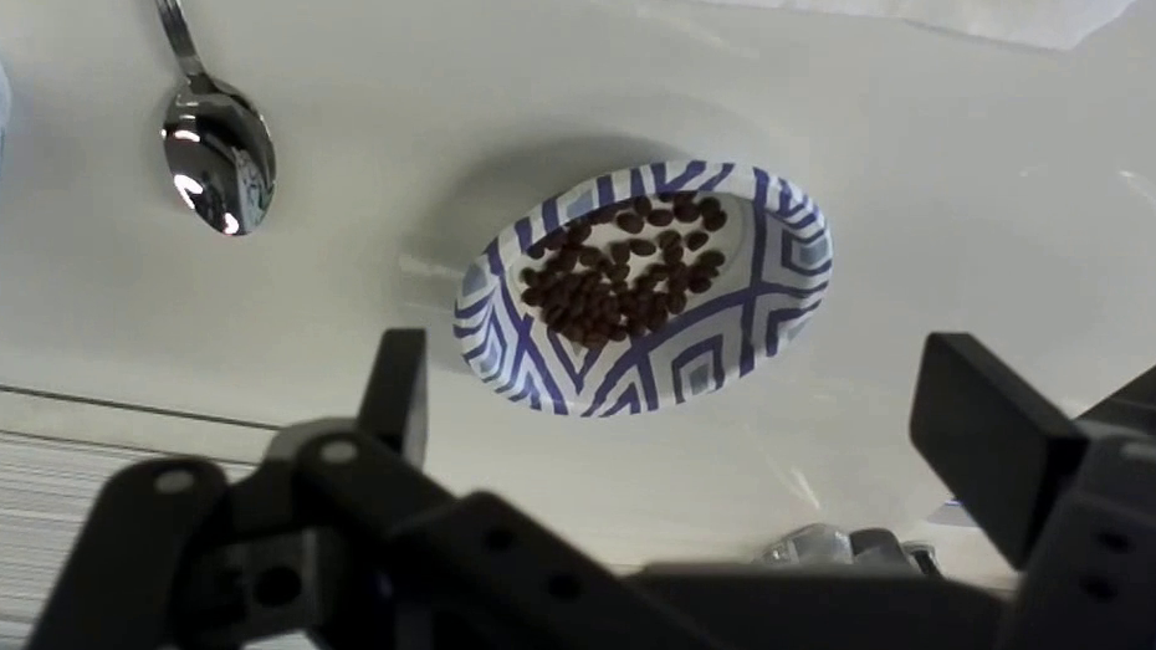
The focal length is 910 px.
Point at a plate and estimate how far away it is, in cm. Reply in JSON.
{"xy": [643, 373], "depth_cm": 40.9}
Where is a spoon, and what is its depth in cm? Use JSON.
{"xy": [211, 131], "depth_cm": 29.0}
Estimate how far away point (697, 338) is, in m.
0.402
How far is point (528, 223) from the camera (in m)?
0.318
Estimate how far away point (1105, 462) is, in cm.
11.5
